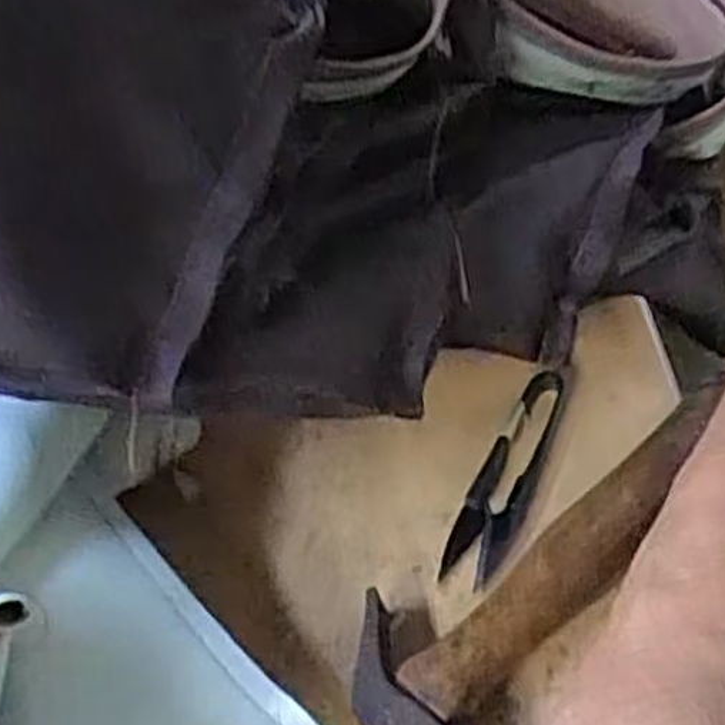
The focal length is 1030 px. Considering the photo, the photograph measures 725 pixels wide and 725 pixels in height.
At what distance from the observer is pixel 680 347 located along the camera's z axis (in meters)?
0.500

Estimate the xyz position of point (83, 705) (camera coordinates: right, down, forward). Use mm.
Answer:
(-83, 104, 314)

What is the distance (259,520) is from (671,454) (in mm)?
161

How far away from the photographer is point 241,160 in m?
0.334

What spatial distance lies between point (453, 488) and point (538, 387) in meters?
0.057

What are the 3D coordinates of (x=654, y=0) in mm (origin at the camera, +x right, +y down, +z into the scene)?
(146, -179, 524)

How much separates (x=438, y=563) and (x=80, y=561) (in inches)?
4.98

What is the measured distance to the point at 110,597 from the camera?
343 mm

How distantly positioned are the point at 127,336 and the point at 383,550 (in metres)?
0.130

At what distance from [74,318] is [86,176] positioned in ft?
0.136

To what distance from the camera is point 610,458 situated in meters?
0.411

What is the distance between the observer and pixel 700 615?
17.3 centimetres

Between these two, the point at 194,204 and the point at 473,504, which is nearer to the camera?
the point at 194,204

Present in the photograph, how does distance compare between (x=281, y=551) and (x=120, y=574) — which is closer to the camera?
(x=120, y=574)

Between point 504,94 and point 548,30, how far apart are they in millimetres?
34

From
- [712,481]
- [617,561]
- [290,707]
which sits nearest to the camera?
[712,481]

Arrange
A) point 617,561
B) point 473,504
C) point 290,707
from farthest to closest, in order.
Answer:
point 473,504 → point 617,561 → point 290,707

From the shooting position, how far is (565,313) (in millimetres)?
396

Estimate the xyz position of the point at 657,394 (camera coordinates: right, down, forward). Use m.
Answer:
(0.125, 0.013, 0.428)

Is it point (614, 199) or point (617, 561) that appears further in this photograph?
point (614, 199)

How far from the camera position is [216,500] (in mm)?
415

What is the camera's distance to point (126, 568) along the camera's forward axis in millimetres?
352

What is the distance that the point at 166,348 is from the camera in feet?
1.050
